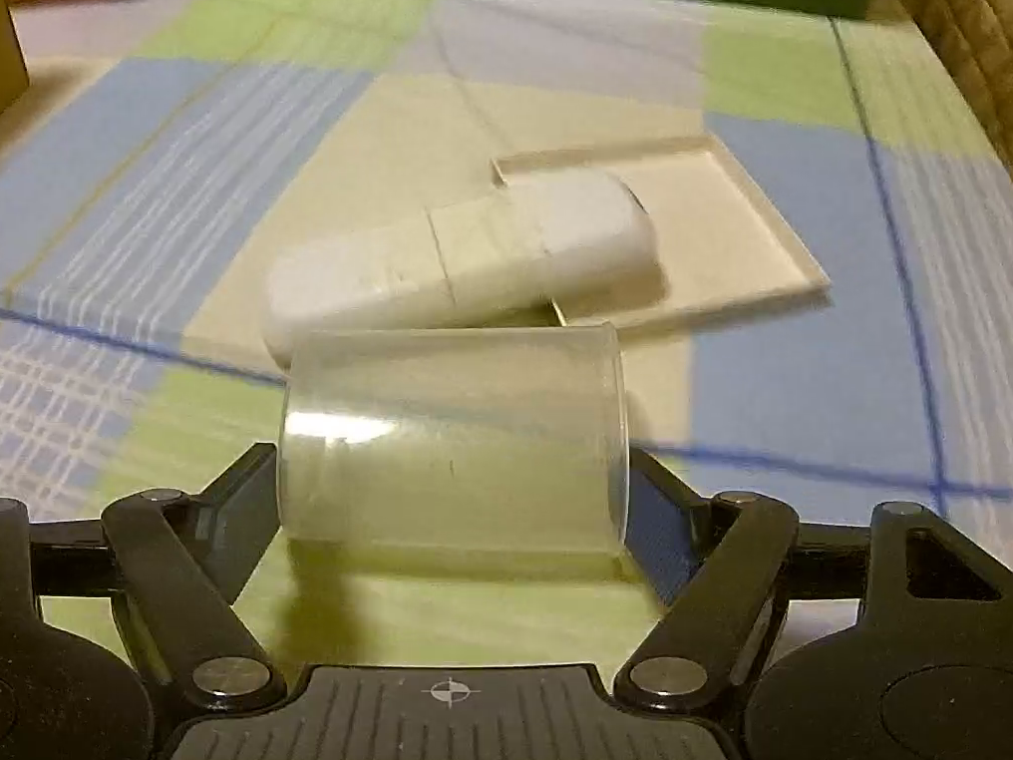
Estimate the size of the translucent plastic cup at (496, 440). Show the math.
Actual size ≈ 6.2 cm
Endpoints: (279, 440), (626, 440)
Apparent size = 626 − 279 = 347 px
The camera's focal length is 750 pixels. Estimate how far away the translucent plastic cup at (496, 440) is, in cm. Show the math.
Depth = focal length × actual size / apparent size = 750 × 6.2 / 347 = 13.4 cm
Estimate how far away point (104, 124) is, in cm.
30.9
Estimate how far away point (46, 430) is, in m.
0.190
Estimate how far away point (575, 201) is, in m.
0.210
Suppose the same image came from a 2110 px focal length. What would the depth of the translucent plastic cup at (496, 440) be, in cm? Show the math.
Depth = focal length × actual size / apparent size = 2110 × 6.2 / 347 = 37.7 cm
